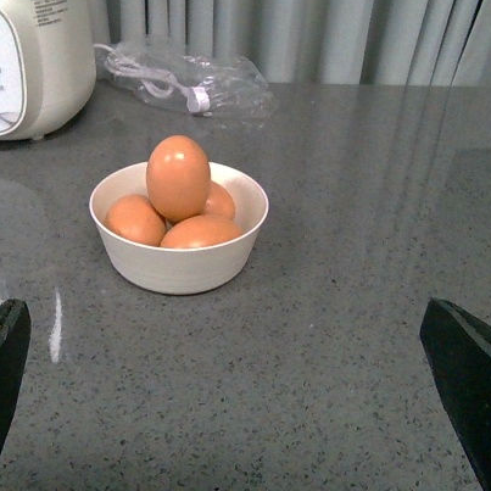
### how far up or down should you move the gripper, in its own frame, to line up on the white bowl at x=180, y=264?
Down 101 millimeters

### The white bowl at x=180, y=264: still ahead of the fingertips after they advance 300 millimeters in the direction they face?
No

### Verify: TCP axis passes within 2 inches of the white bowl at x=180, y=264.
No

